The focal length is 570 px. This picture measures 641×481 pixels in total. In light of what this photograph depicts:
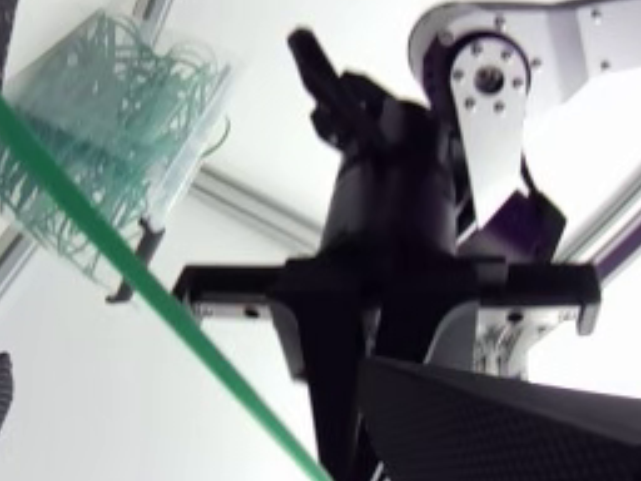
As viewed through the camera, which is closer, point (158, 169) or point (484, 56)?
point (484, 56)

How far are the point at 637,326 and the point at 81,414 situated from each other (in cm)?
84.6

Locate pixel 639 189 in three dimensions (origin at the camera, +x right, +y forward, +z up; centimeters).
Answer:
(48.7, 75.9, 7.0)

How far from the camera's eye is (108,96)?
0.455m

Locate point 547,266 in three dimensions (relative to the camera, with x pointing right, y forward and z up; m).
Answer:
(0.085, 0.199, -0.010)

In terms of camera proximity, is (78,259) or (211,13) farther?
(211,13)

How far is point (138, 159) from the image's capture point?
416 millimetres

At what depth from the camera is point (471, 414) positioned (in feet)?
0.261

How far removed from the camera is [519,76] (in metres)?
0.222

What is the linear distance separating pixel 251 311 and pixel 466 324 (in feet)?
0.274

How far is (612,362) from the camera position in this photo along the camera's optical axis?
88.1 centimetres

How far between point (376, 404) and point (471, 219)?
0.177 m

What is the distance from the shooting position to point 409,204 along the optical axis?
0.215 meters

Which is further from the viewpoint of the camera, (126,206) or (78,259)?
(78,259)

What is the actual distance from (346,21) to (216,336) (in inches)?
17.79

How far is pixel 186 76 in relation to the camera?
0.521 m

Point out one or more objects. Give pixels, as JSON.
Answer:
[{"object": "transparent bin", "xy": [118, 121]}, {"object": "strap", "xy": [43, 176]}]

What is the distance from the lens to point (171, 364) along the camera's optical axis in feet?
2.250
